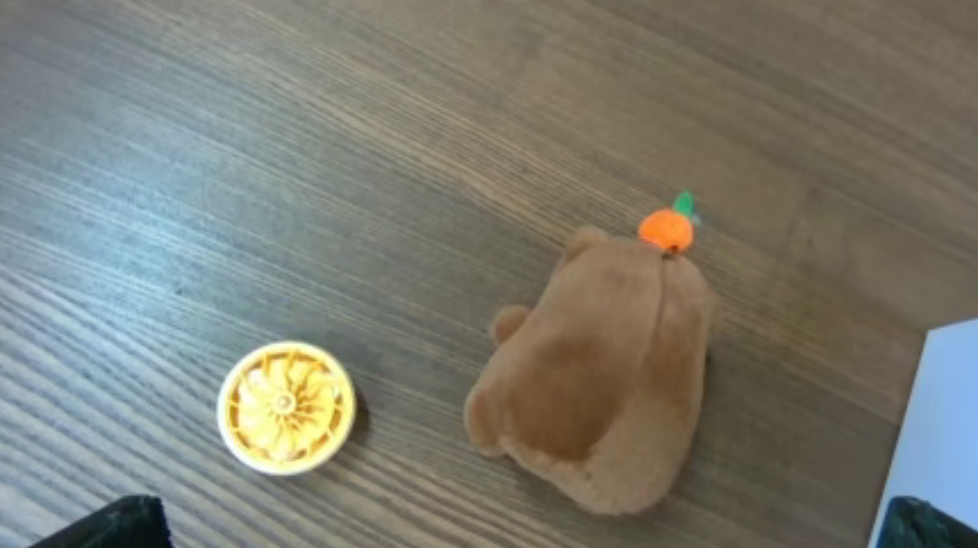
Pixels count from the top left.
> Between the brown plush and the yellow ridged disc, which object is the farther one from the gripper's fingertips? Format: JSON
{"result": "yellow ridged disc"}
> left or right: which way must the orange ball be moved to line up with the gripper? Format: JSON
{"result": "left"}
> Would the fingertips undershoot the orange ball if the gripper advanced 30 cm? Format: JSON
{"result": false}
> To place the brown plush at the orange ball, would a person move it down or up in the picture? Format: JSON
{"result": "up"}
